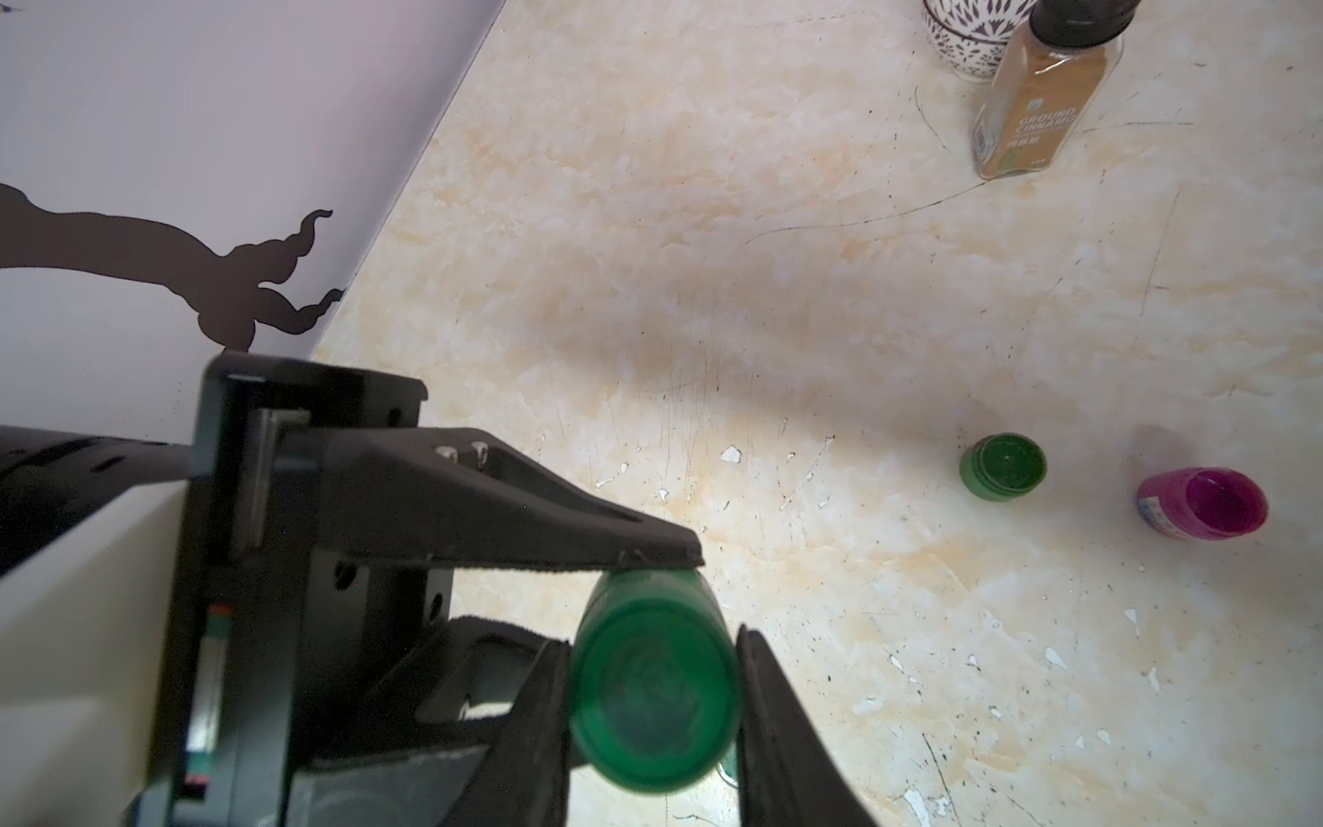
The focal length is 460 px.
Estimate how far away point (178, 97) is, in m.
0.397
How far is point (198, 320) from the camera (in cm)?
45.6
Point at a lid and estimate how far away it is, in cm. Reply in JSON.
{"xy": [1068, 32], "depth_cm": 23.9}
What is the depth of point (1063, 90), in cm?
26.0
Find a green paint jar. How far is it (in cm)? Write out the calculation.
Location: (654, 667)
Edges: (570, 681), (740, 681)
Span in pixels = 740 - 570 = 170 px
Real span ≈ 3.0 cm
Depth = focal length × real span / span in pixels = 460 × 3.0 / 170 = 8.1 cm
